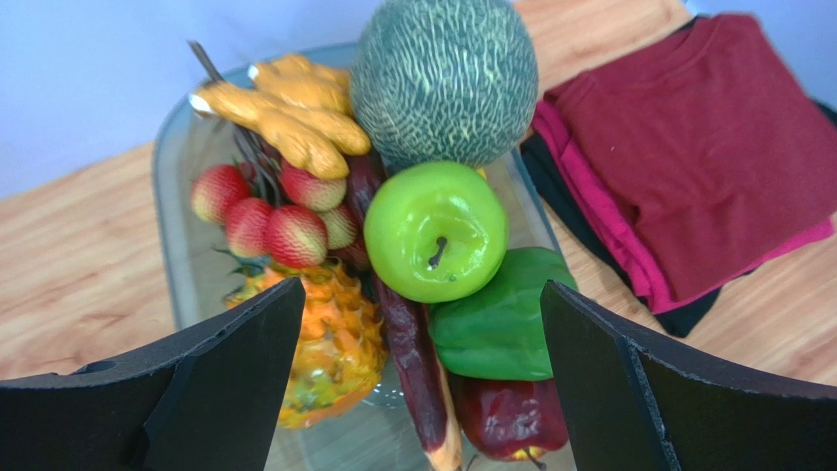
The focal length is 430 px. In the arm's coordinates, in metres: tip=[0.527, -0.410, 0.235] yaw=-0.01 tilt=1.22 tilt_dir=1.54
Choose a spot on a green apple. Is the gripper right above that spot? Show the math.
Green apple: at (437, 218)
Where the gripper would land: (406, 337)
Offset right in the image ≈ 0.010 m
Offset up in the image ≈ 0.050 m
Image right, in the arm's axes = (cos(yaw), sin(yaw)) = (cos(-0.01), sin(-0.01)) = (1.000, -0.010)
Image up, in the arm's axes = (-sin(yaw), cos(yaw)) = (0.010, 1.000)
Move = offset right * image right + offset up * image up = 0.010 * (1.000, -0.010) + 0.050 * (0.010, 1.000) = (0.011, 0.050) m
New position = tip + move = (0.527, -0.410) + (0.011, 0.050) = (0.538, -0.360) m
Length of the move = sqrt(0.011^2 + 0.050^2) = 0.051 m
Lined up (within 0.02 m)? 0.051 >= 0.02, so no
